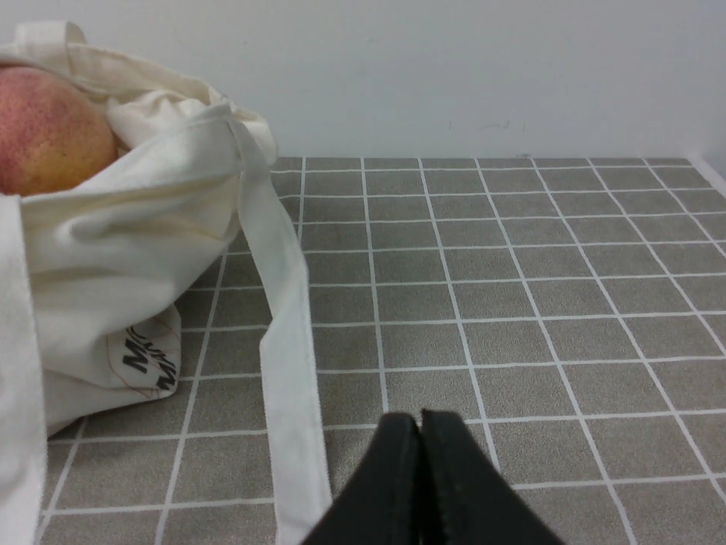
### The bag at [51, 303] is how far from the camera?
~256 mm

### between the point at [93, 380] and the point at [387, 74] which is further from camera
the point at [387, 74]

### For this image, determine the depth of the point at [198, 478].
~277 mm

